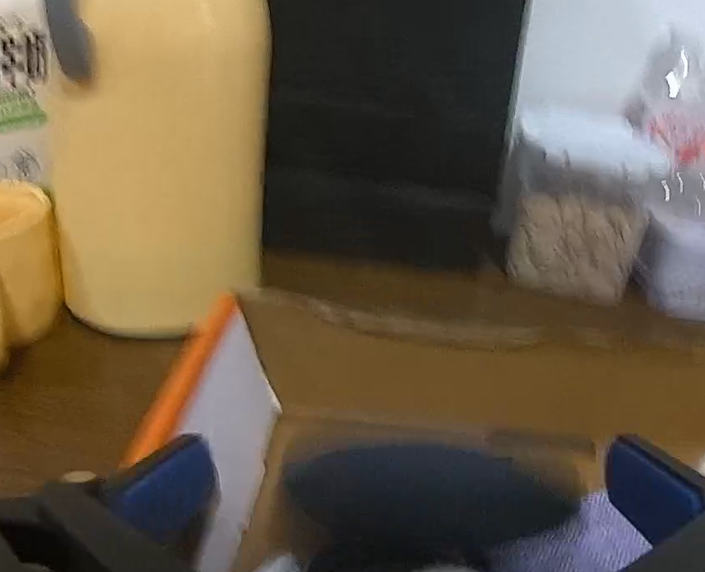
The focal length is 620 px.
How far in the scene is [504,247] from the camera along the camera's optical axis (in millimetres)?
497

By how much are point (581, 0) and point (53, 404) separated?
51.8cm

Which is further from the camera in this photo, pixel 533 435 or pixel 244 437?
pixel 533 435

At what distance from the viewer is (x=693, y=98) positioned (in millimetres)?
489

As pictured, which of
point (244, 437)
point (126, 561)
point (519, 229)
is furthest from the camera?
point (519, 229)

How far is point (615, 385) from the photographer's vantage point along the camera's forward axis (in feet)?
0.94

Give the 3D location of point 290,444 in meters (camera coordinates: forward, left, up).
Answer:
(0.294, 0.031, -0.077)

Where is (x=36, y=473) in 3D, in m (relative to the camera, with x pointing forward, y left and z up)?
(0.258, 0.152, -0.088)

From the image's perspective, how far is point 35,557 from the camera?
3.36 inches

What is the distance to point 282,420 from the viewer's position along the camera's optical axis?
306 millimetres

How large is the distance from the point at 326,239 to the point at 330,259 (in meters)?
0.02

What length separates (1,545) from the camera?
71mm

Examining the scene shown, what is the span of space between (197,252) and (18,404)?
13.8 centimetres

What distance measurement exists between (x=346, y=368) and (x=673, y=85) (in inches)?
16.34

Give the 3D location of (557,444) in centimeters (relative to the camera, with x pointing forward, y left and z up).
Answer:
(30.5, -10.7, -8.4)

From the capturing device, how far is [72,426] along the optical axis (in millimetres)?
291

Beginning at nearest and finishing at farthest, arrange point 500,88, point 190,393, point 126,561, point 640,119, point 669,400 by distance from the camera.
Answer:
point 126,561 → point 190,393 → point 669,400 → point 500,88 → point 640,119

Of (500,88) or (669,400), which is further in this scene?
(500,88)

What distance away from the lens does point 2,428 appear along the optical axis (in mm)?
280

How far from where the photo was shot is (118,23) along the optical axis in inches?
11.22

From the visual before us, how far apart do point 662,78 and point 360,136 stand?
0.29 m

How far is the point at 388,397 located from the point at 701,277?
30.9cm

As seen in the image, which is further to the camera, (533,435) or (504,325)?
(504,325)
